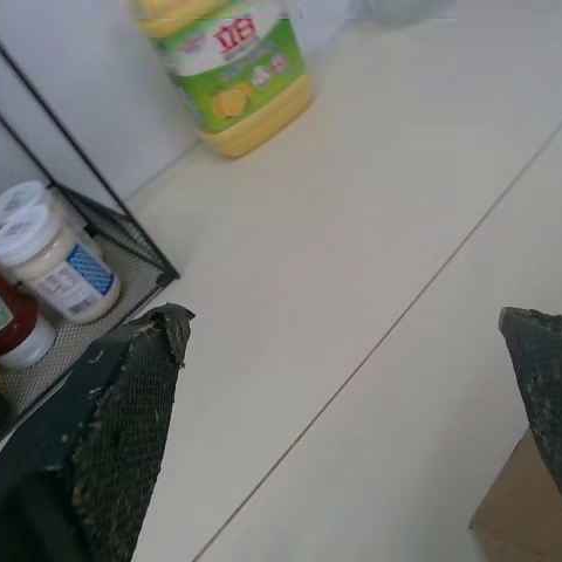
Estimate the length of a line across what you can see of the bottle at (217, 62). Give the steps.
Physical size ≈ 13.9 cm
Edges: (176, 85), (291, 22)
Size in pixels = sqrt((291 - 176)^2 + (85 - 22)^2) = 131 px
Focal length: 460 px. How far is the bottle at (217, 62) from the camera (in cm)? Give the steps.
Distance from the camera = focal length * physical size / size in pixels = 460 * 13.9 / 131 = 48.8 cm
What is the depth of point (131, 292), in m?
0.420
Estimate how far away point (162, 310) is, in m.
0.094
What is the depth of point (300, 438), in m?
0.272
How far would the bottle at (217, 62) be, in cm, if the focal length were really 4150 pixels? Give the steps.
Distance from the camera = focal length * physical size / size in pixels = 4150 * 13.9 / 131 = 440.3 cm
